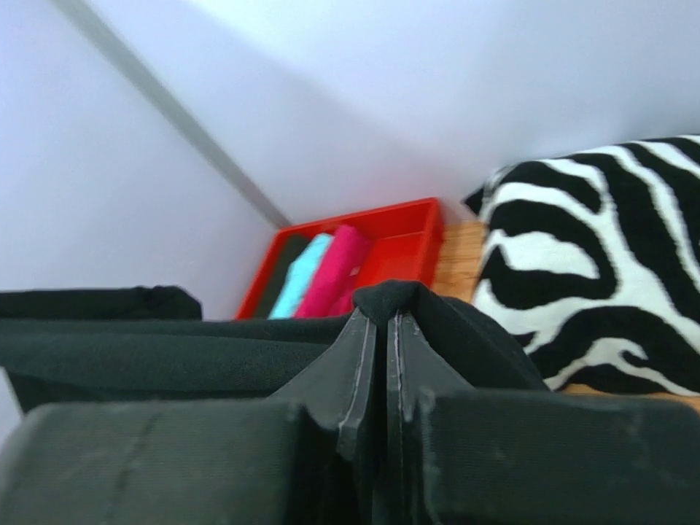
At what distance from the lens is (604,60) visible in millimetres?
578

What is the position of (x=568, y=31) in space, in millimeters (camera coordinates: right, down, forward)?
(275, -290, 568)

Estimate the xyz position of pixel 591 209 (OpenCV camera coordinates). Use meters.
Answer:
(0.305, -0.067, 0.571)

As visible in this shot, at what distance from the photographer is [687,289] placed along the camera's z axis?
18.86 inches

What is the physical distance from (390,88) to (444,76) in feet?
0.303

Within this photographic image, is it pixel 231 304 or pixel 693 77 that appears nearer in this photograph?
pixel 693 77

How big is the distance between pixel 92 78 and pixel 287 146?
0.361m

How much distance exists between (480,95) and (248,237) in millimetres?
620

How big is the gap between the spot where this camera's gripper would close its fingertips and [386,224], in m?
0.846

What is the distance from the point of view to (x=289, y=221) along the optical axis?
1151 millimetres

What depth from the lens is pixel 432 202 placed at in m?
0.895

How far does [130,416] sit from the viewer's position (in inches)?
1.36

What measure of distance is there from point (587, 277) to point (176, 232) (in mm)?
761

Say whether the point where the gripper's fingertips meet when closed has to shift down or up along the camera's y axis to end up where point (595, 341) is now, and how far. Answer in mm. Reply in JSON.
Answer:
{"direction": "down", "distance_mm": 79}

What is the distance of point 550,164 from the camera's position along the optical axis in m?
0.662

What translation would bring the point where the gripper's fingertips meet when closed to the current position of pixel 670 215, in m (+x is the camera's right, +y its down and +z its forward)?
(0.357, -0.070, 0.360)

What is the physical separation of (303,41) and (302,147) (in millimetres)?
231

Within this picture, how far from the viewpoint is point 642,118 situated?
61.9cm

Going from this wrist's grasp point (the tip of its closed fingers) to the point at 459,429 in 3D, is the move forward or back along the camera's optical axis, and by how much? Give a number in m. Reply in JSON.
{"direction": "back", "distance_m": 0.117}

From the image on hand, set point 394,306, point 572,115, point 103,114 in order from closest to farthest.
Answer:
point 394,306 → point 572,115 → point 103,114

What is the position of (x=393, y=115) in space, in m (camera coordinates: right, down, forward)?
(0.074, -0.245, 0.780)

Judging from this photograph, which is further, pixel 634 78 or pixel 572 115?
pixel 572 115

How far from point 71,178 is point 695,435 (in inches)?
37.54

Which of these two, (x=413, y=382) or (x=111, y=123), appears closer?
(x=413, y=382)

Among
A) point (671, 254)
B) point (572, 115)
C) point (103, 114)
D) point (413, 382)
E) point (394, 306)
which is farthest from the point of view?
point (103, 114)

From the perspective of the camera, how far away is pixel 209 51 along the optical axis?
2.676 feet

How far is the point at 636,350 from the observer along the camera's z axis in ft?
1.705
